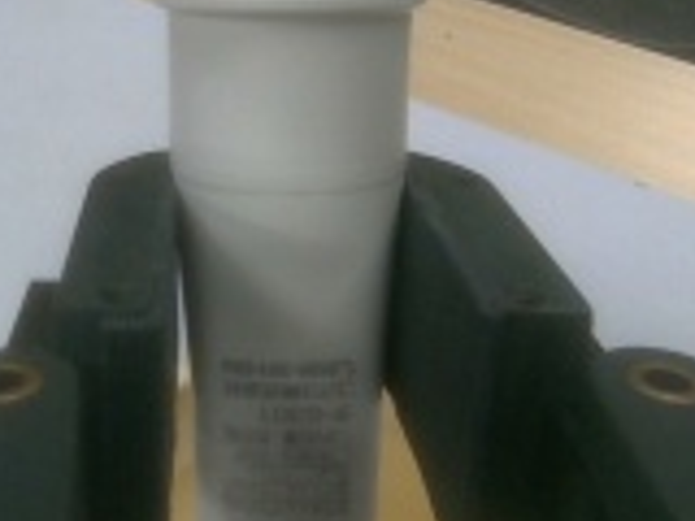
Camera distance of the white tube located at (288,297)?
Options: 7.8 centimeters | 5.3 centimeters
7.8 centimeters
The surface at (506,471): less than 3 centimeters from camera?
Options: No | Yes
No
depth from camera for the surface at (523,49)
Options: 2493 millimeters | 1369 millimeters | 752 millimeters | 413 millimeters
413 millimeters
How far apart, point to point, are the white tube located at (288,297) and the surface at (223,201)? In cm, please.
1.0 centimeters.
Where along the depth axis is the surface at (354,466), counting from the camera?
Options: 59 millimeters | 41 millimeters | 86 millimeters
86 millimeters
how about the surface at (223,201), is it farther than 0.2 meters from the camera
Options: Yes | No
No
